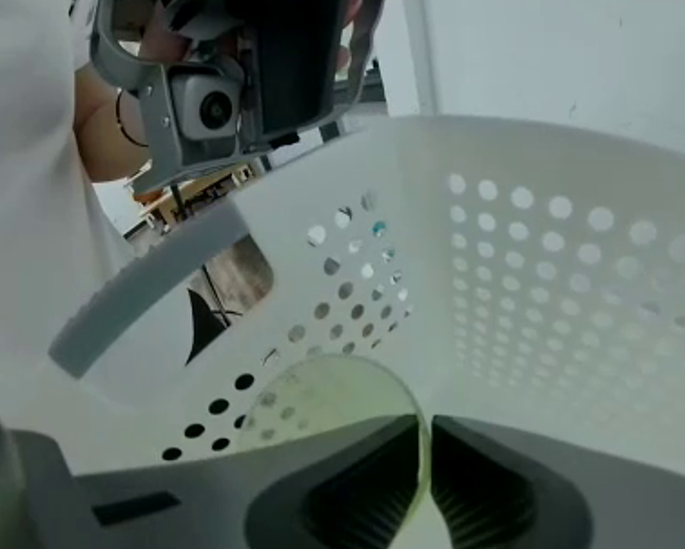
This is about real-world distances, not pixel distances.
Input: Estimate the distance that separates pixel 656,162 and pixel 279,211. A rough figure will do. Spell it out.
Output: Fifteen centimetres
Input: Find the depth of pixel 279,211. A rough figure will do. Spell it out.
Output: Eleven centimetres
Input: Guess how far pixel 542,37 is from the lens. A rough figure will do. Spell it out.
Output: Twenty-five centimetres
Input: If I'm looking through this camera, how far away is pixel 319,381? A rough figure will do. Spell it out.
Output: Thirteen centimetres
Input: What depth would a depth sensor at the camera report for pixel 212,229? A rough figure will do. Spell it out.
Output: Ten centimetres
Input: Distance of pixel 405,151 from the lens? A rough figure will do. Spell it out.
Output: Fourteen centimetres
Input: Please determine how far apart pixel 405,151 and pixel 446,51 are. A rough figure will do. Spell it out.
Output: Forty-seven centimetres
Input: Of pixel 446,51 and pixel 656,162, which lies nearer to the camera?
Output: Pixel 656,162
